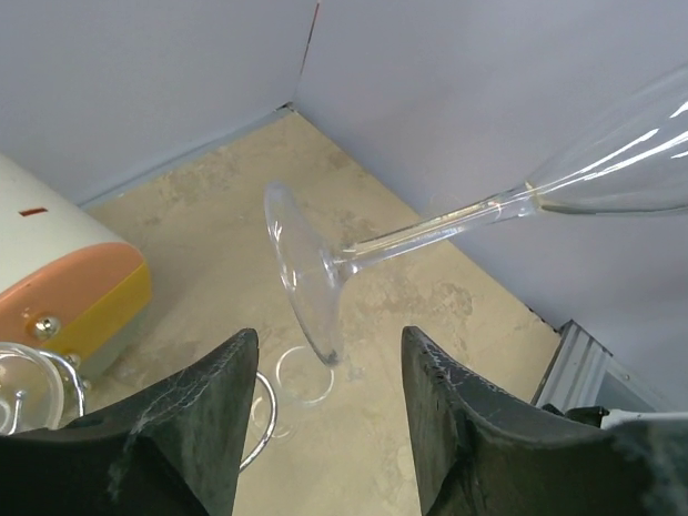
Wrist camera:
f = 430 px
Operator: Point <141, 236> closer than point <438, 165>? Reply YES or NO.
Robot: YES.
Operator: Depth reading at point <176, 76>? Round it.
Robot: ~0.65 metres.
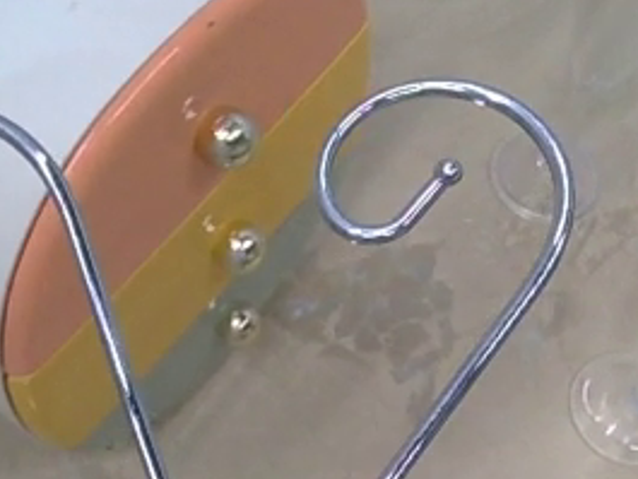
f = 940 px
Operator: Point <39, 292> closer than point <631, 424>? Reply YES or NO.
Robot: YES.
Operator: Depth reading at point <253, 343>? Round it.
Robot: ~0.53 metres.
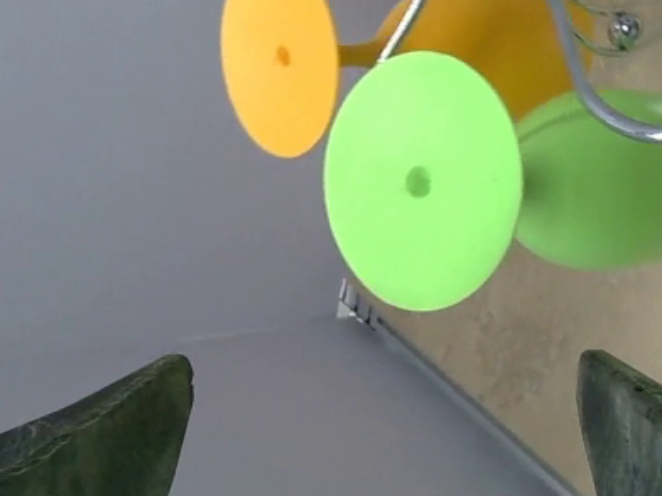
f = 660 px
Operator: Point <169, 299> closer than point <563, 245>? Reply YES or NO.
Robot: NO.
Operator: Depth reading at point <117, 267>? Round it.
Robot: ~0.70 metres.
